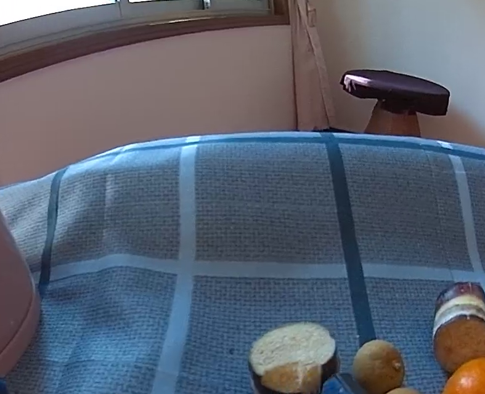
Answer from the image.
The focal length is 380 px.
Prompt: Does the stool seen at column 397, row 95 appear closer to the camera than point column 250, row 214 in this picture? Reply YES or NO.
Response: NO.

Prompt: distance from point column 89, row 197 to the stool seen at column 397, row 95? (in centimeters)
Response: I get 182.8 cm.

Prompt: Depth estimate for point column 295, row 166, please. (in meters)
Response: The depth is 0.262 m.

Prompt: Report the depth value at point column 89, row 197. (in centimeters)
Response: Close to 25.4 cm.

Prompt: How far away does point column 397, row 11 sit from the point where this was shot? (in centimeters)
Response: 204.0 cm from the camera.

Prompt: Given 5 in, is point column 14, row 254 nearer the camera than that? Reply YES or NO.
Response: NO.

